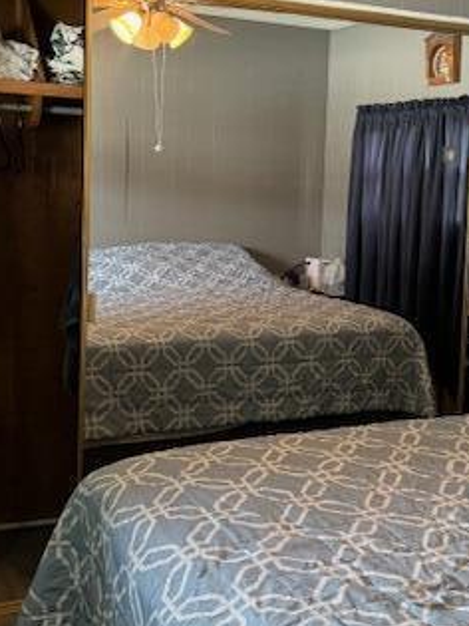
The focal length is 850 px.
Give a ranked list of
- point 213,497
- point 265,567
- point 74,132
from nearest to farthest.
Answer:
point 265,567 < point 213,497 < point 74,132

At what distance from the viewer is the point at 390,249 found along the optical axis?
3732mm

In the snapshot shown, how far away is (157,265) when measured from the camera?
3.41 m

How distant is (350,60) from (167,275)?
1176mm

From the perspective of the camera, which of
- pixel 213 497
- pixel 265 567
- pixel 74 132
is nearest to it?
pixel 265 567

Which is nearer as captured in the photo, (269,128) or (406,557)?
(406,557)

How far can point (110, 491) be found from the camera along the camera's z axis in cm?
194

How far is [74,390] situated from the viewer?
10.7 feet

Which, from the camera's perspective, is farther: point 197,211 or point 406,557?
point 197,211

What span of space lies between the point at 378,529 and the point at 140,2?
211 cm

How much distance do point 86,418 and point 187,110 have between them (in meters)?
1.24

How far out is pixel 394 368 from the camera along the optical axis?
12.2 ft

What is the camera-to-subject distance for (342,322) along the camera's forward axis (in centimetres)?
362

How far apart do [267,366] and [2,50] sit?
1532 mm

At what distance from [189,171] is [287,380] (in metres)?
0.93

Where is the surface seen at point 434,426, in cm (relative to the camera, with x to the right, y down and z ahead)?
(56, 32, 238)

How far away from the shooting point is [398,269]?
12.3 feet

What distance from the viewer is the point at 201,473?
1976mm

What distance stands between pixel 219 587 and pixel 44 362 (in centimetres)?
205

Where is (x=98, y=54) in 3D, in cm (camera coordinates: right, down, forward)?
(-49, -94, 309)

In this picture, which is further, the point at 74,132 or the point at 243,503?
the point at 74,132

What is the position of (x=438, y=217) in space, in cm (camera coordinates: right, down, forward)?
(90, -42, 371)

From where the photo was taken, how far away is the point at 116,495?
1914 mm
